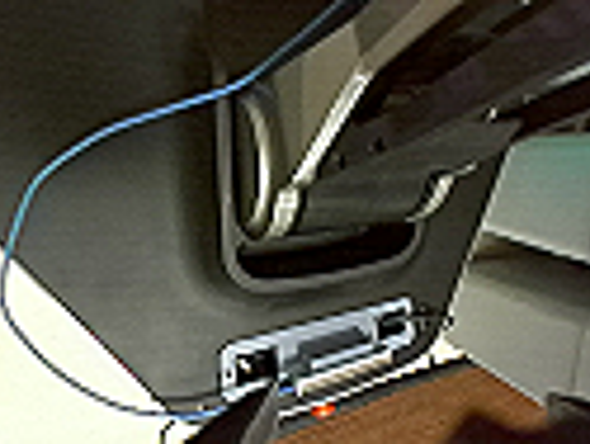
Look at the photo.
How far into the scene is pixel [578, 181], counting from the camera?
65.1 cm
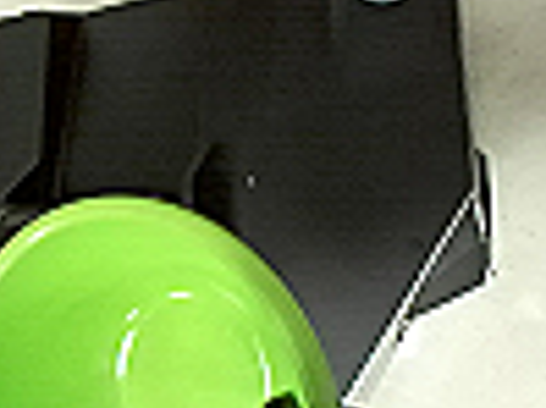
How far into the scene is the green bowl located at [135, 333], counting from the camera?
17.2 cm
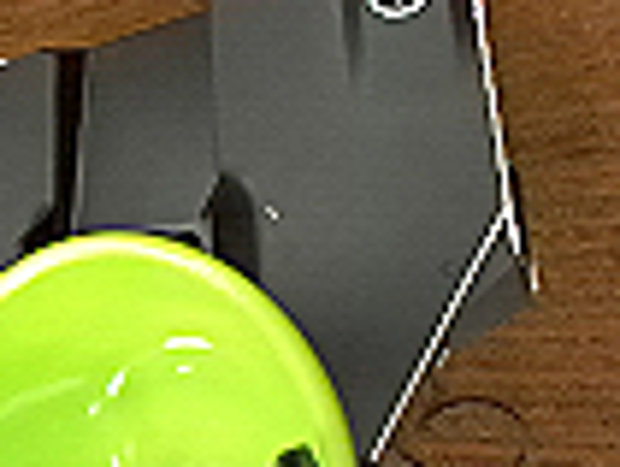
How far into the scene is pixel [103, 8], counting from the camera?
80.2 cm
